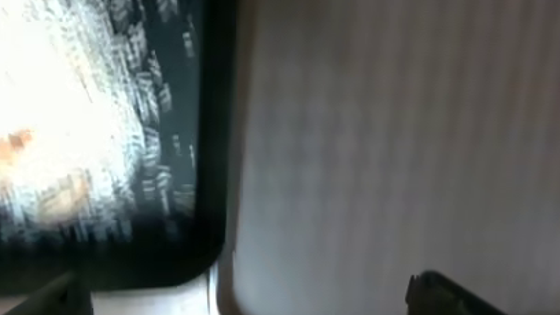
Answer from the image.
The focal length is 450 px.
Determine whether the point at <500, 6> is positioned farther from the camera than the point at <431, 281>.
Yes
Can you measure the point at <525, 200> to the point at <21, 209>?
The point at <525, 200> and the point at <21, 209> are 28 cm apart.
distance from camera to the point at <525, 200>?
Measured from the camera, the point at <525, 200> is 28 cm away.
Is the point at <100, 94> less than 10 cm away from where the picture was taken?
No
